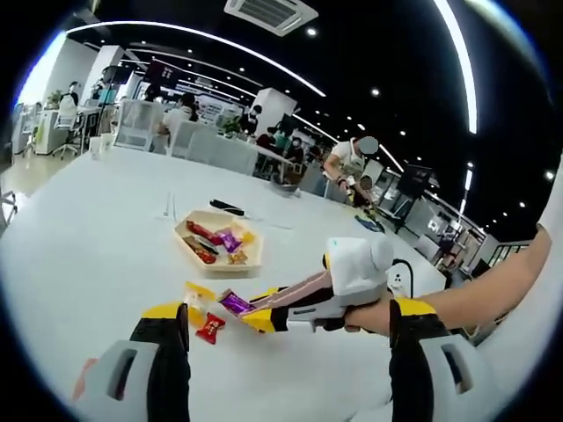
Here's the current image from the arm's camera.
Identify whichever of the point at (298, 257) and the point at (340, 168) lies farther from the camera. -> Farther: the point at (340, 168)
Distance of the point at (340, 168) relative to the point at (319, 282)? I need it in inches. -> My estimate is 58.1 inches.
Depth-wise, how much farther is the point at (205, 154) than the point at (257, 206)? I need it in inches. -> That's about 9.4 inches.
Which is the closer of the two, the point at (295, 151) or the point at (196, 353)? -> The point at (196, 353) is closer.
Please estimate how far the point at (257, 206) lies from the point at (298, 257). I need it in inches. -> About 11.9 inches apart.
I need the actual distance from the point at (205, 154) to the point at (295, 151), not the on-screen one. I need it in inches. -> roughly 146.2 inches
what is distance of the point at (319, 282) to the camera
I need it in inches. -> It's roughly 8.3 inches from the lens.
